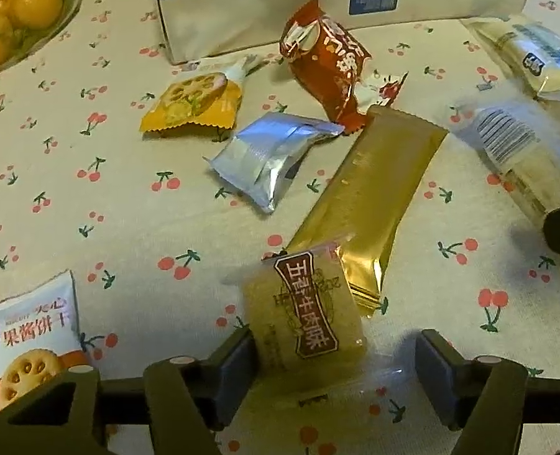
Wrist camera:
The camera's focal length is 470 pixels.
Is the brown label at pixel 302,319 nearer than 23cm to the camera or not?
Yes.

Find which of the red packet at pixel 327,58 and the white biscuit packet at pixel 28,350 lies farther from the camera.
The red packet is the more distant one.

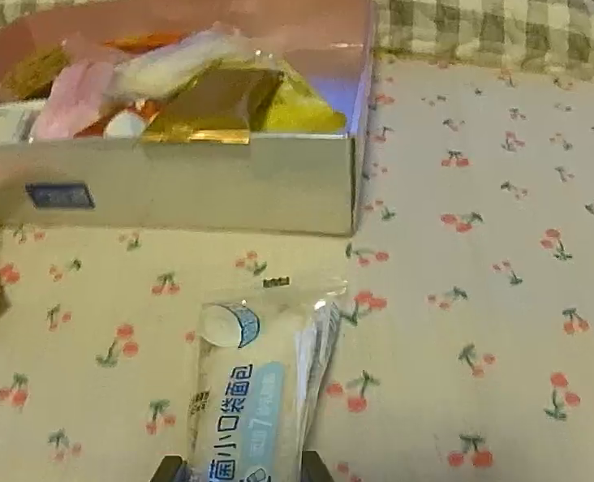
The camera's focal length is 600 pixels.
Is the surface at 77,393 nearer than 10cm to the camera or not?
No.

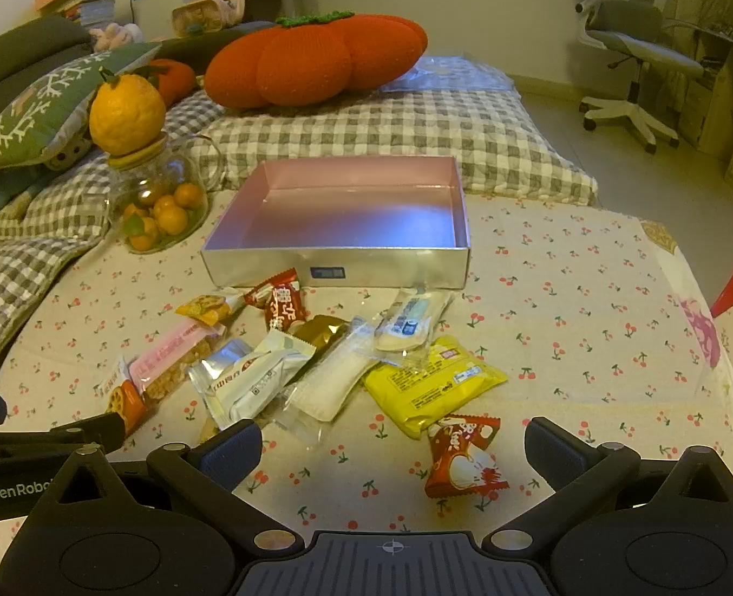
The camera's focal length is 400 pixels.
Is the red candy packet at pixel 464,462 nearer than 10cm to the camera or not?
No.

